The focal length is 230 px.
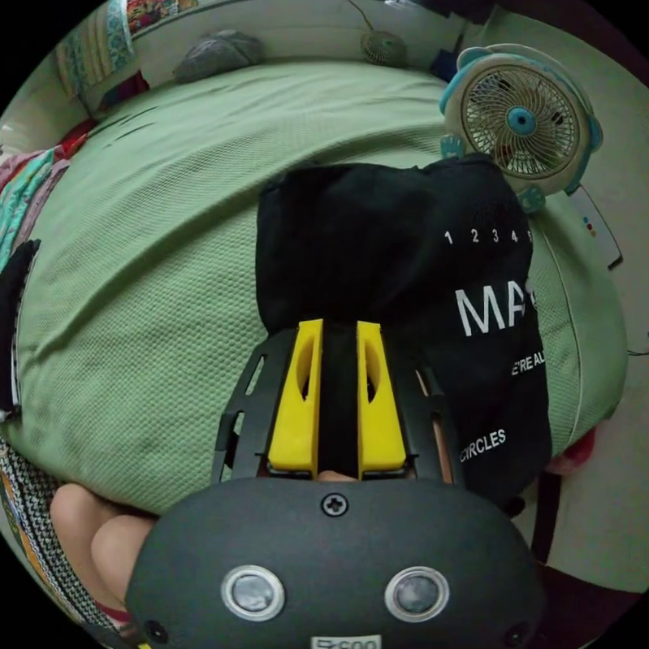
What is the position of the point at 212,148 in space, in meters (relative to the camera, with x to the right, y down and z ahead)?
(-0.228, -0.352, 0.353)

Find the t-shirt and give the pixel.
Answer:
(390, 262)

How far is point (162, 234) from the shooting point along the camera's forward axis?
0.269 metres

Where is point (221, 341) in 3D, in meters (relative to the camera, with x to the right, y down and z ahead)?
(-0.117, 0.018, 0.246)

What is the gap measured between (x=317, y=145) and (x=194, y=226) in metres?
0.233

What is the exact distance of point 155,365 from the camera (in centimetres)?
23.6

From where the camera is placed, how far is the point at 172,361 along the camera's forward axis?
0.785 feet

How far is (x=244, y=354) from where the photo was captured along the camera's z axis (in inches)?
9.57

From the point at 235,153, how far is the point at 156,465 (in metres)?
0.507

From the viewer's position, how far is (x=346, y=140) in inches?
12.71

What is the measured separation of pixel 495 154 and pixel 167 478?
735 millimetres

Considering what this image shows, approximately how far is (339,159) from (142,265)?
34.1 centimetres

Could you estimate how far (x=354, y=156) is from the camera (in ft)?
1.090

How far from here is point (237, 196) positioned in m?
0.287

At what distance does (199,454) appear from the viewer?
8.16 inches

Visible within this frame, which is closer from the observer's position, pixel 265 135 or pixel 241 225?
pixel 241 225

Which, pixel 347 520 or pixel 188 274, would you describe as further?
pixel 188 274

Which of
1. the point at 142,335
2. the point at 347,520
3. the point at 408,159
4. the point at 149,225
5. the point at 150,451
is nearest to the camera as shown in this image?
the point at 347,520
